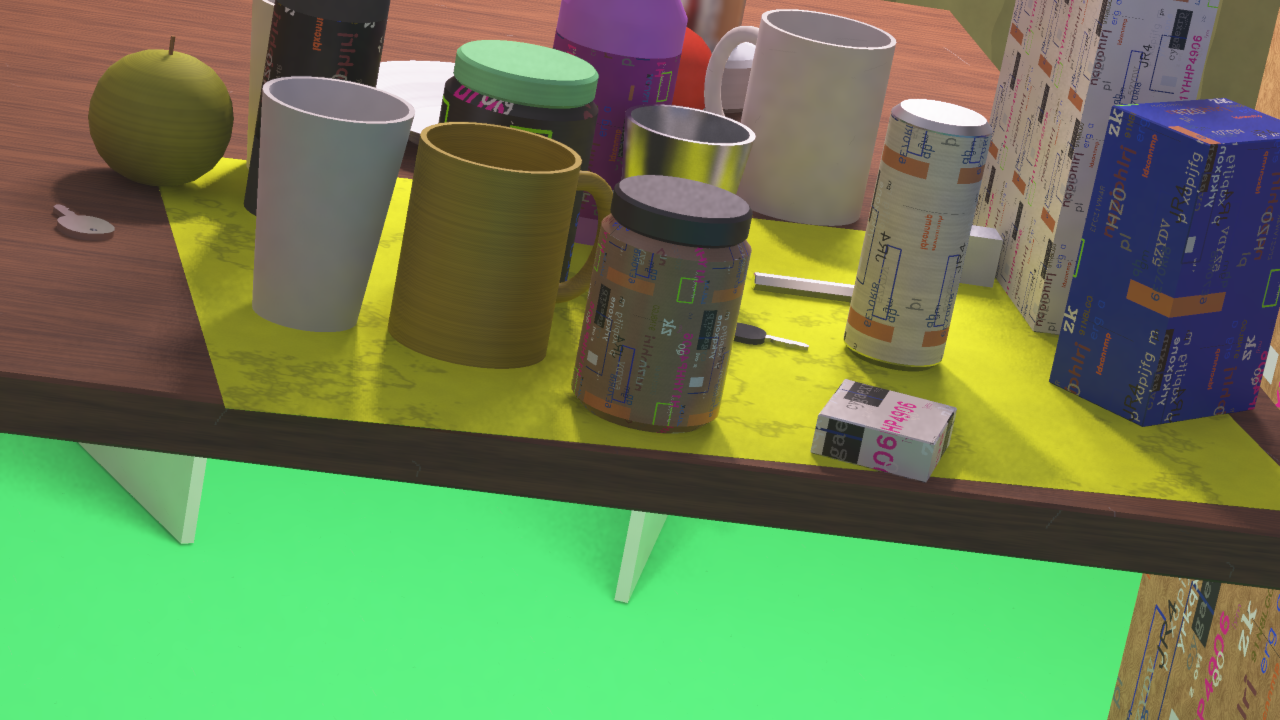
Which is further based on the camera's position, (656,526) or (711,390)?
(656,526)

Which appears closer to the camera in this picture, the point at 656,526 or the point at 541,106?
the point at 541,106

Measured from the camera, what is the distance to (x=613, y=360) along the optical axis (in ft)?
5.823

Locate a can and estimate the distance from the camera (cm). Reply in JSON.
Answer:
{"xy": [917, 234], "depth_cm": 192.0}

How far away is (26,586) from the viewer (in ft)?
11.688

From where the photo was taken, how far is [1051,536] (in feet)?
5.902

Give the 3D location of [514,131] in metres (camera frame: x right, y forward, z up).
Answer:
(-0.063, 1.871, 0.114)

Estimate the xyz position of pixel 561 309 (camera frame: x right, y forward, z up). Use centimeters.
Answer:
(-4.1, 194.1, 2.6)

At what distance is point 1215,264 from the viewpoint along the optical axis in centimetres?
192.3

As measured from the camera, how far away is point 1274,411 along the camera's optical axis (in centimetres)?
200.0

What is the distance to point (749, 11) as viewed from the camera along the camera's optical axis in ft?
8.781

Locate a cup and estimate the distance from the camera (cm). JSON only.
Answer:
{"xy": [323, 197], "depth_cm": 180.6}

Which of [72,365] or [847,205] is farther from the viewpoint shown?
[847,205]

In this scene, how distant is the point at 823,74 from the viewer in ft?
7.056

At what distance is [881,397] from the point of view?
183.4 cm

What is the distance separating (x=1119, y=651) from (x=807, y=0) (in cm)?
135.8

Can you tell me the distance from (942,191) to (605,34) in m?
0.223

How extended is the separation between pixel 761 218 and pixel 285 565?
5.369 feet

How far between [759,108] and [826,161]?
0.164 ft
